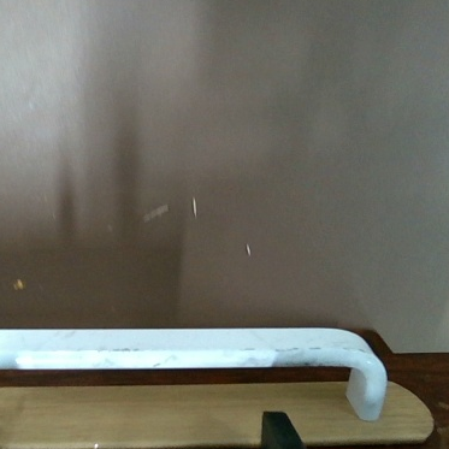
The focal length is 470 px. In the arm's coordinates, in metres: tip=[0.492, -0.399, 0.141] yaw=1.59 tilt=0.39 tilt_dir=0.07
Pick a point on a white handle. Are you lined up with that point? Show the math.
White handle: pixel (128, 346)
Where the gripper would land: (126, 423)
Error right in the image ≈ 0.001 m
Error up in the image ≈ 0.018 m
Image right, in the arm's axes = (cos(yaw), sin(yaw)) = (cos(1.59), sin(1.59)) = (-0.019, 1.000)
Image up, in the arm's axes = (-sin(yaw), cos(yaw)) = (-1.000, -0.019)
Move = error right · image right + error up · image up = 0.001 · (-0.019, 1.000) + 0.018 · (-1.000, -0.019) = (-0.018, 0.001) m
Target = tip + move = (0.492, -0.399) + (-0.018, 0.001) = (0.474, -0.398) m
Distance to move = √((-0.018)² + 0.001²) = 0.018 m
Lined up (within 0.02 m)? 0.018 < 0.02, so yes
